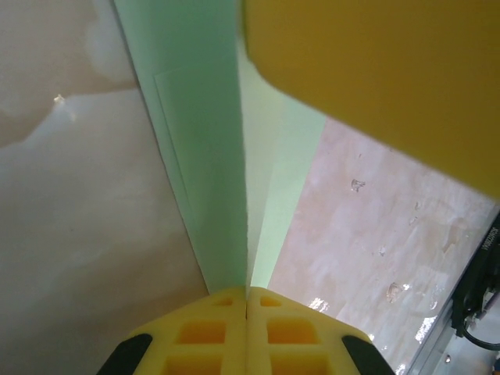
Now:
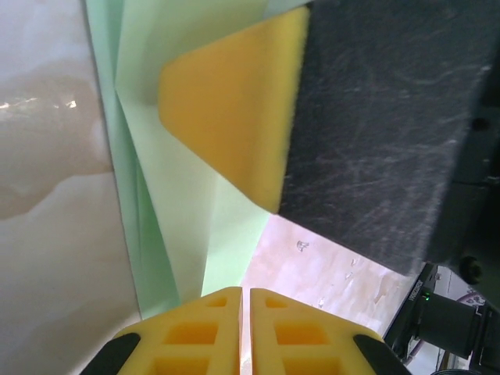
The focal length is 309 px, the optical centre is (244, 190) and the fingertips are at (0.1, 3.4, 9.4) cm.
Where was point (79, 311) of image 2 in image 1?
[107, 255]
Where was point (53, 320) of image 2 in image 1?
[79, 266]
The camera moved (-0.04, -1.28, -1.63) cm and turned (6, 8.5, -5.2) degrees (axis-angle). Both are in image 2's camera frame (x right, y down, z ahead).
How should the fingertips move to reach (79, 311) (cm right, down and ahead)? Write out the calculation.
Same point in image 1: (107, 255)
Lens distortion: small
Corrected for the turn = (107, 255) rotated by (-6, -8.5, 5.2) degrees = (35, 280)
Parallax in x = 35 - 79 = -44 px
Pixels from centre = 35 - 244 = -209 px
Depth = (focal length × move right - pixels from centre × move ahead) / parallax = (309 × (-0.04) - (-209) × (-1.63)) / (-44) = (-12.36 - 340.67) / (-44) = -353.03 / (-44) = 8.0 cm
Right of the camera = (x - centre x) × depth / focal length = (79 - 244) × 8.0 / 309 = -4.3 cm
Down from the camera = (y - centre y) × depth / focal length = (311 - 190) × 8.0 / 309 = 3.1 cm
From the fingertips = (right, down, depth) - fingertips = (-4.3, 3.1, 8.0) - (0.1, 3.4, 9.4) = (-4.4, -0.3, -1.4) cm
If I closed now, would that point be between the fingertips? maybe
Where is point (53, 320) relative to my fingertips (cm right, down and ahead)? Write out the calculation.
Same point in image 1: (79, 266)
Lens distortion: small
Corrected for the turn = (79, 266) rotated by (-6, -8.5, 5.2) degrees = (-1, 291)
Parallax in x = -1 - 53 = -54 px
Pixels from centre = -1 - 244 = -245 px
Depth = (focal length × move right - pixels from centre × move ahead) / parallax = (309 × (-0.04) - (-245) × (-1.63)) / (-54) = (-12.36 - 399.35) / (-54) = -411.71 / (-54) = 7.6 cm
Right of the camera = (x - centre x) × depth / focal length = (53 - 244) × 7.6 / 309 = -4.7 cm
Down from the camera = (y - centre y) × depth / focal length = (320 - 190) × 7.6 / 309 = 3.2 cm
From the fingertips = (right, down, depth) - fingertips = (-4.7, 3.2, 7.6) - (0.1, 3.4, 9.4) = (-4.8, -0.2, -1.8) cm
If I closed now, would that point be between the fingertips? maybe
